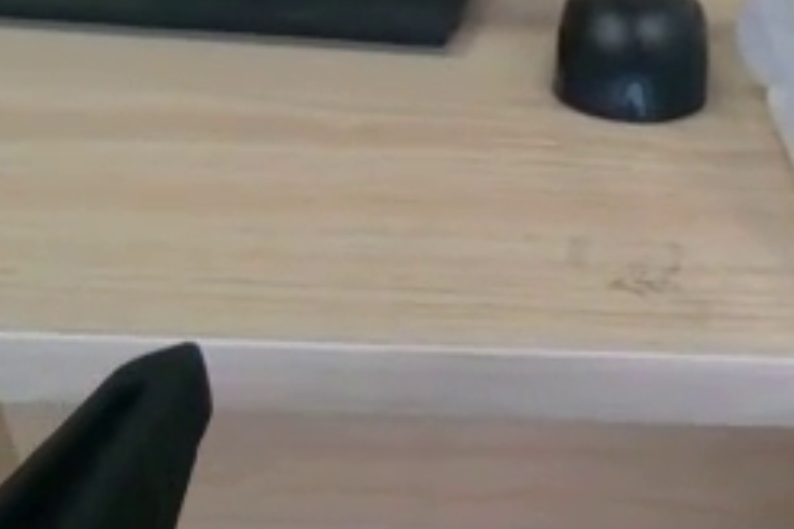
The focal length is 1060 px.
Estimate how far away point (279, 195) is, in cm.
27.5
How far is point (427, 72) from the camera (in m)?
0.345
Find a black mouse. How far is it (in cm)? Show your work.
Location: (631, 40)
Edges: (559, 49), (705, 49)
Size in the image = 705 - 559 = 146 px
Actual size ≈ 4.6 cm
Distance = focal length · actual size / size in the image = 1060 · 4.6 / 146 = 33.4 cm
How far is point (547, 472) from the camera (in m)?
0.840
